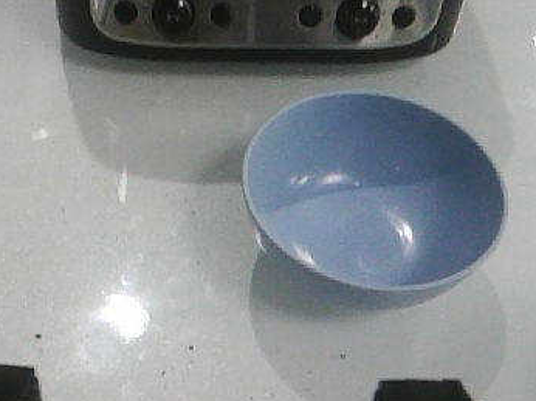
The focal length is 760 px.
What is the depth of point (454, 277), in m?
0.350
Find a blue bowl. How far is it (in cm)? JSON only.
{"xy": [364, 186], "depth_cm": 44.5}
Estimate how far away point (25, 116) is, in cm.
47.7
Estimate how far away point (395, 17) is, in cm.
47.9
